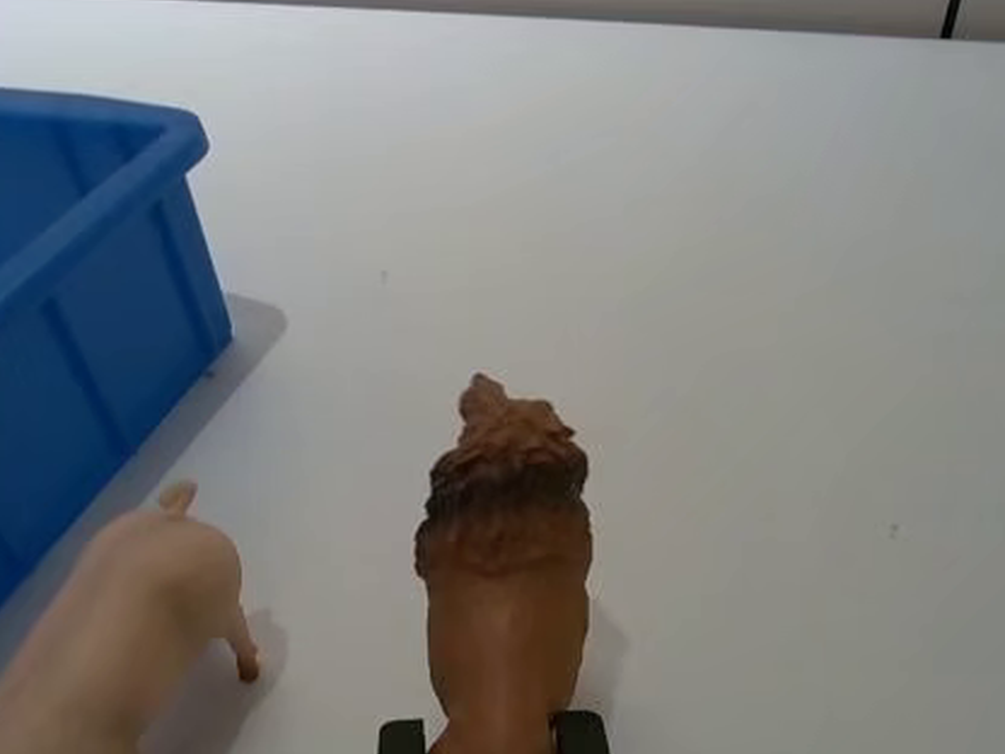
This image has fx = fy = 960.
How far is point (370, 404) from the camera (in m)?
0.289
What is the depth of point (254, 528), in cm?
26.0
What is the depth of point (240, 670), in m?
0.223
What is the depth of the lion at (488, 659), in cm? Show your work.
Real span ≈ 2.7 cm
Endpoints: (428, 659), (581, 659)
Span in the image = 581 - 428 = 153 px
Distance from the camera = focal length * real span / span in the image = 960 * 2.7 / 153 = 16.9 cm
